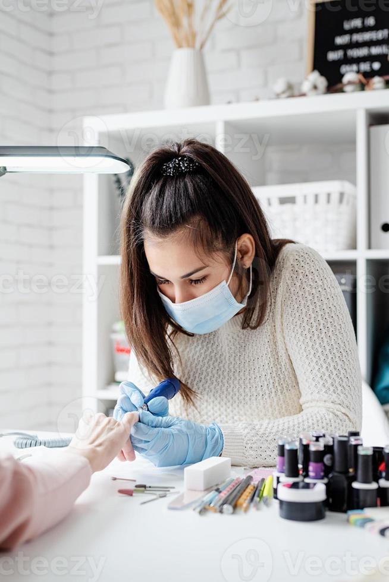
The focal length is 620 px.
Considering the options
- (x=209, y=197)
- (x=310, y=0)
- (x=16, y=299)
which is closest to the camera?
(x=209, y=197)

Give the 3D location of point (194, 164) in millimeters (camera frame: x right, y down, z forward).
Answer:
(1, -242, 1194)

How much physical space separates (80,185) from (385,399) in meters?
1.61

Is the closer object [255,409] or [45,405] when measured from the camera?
[255,409]

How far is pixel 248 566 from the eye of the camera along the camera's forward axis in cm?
61

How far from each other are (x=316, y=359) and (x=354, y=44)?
1.43 m

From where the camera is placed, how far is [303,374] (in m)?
1.19

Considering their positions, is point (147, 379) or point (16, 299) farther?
point (16, 299)

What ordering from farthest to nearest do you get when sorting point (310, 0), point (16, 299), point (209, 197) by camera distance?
point (16, 299) → point (310, 0) → point (209, 197)

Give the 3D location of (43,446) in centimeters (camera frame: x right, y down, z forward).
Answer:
(-28, 29, 114)

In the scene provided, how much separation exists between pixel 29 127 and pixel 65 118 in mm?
181

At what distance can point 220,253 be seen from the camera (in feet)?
3.94

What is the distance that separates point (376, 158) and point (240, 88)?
78 cm

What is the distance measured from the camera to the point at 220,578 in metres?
0.59

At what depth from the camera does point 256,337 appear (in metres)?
1.30

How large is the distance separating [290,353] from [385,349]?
81 centimetres

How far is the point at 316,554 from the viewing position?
2.10 feet

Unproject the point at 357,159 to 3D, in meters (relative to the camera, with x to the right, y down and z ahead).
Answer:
(0.51, -0.41, 1.95)

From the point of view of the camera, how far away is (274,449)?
3.55ft

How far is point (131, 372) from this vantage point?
4.52 feet

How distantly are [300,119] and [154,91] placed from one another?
828mm

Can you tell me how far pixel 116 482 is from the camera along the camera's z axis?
92 centimetres

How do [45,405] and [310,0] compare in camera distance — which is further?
[45,405]
